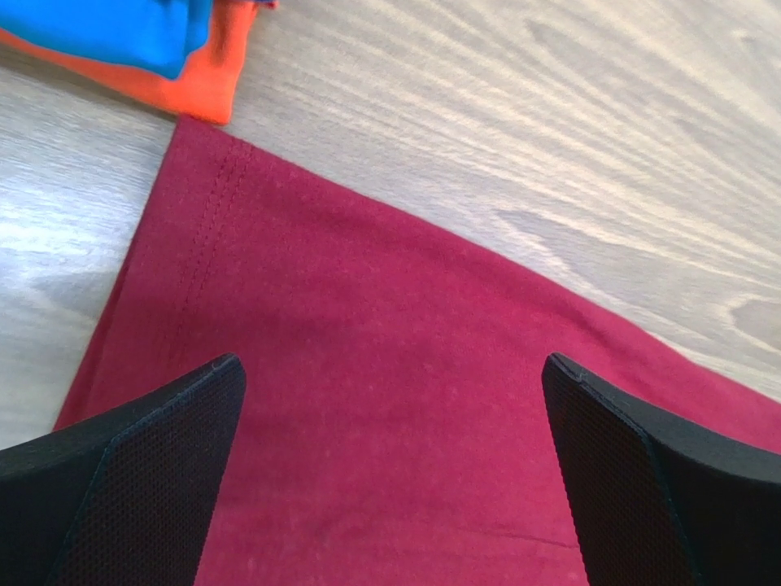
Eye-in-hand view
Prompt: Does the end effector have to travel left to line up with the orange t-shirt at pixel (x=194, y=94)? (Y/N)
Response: Y

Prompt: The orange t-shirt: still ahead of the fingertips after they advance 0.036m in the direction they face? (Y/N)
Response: Y

